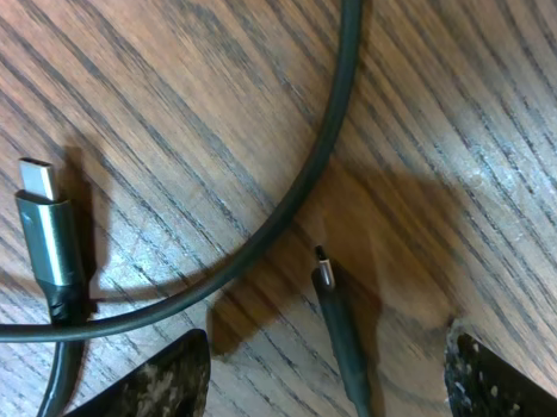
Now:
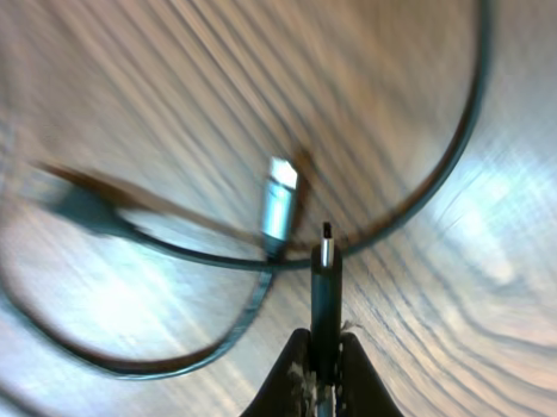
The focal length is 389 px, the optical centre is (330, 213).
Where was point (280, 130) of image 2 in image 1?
[36, 105]
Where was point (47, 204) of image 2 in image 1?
out of view
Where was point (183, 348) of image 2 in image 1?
out of view
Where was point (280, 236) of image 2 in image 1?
[61, 278]
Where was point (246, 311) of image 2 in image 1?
[55, 389]
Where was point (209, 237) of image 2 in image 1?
out of view
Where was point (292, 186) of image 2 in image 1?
[56, 198]
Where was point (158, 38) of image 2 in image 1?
out of view
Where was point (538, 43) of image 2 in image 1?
out of view
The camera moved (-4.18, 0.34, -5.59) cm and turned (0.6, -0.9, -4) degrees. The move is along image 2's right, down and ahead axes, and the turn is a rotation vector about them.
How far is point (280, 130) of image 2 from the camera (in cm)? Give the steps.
Same point in image 1: (36, 105)
Lens distortion: small
Corrected for the turn = (36, 105) rotated by (-0.6, 0.9, 4) degrees = (54, 91)
Parallax in x = 54 - 280 = -226 px
Pixels from centre = 54 - 330 = -276 px
Depth = (focal length * move right - pixels from centre * move ahead) / parallax = (389 * (-4.18) - (-276) * (-5.59)) / (-226) = (-1626.02 - 1542.84) / (-226) = -3168.86 / (-226) = 14.0 cm
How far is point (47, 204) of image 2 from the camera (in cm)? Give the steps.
Same point in image 1: out of view, so can't triangulate
Depth by eye ~ 15.5 cm
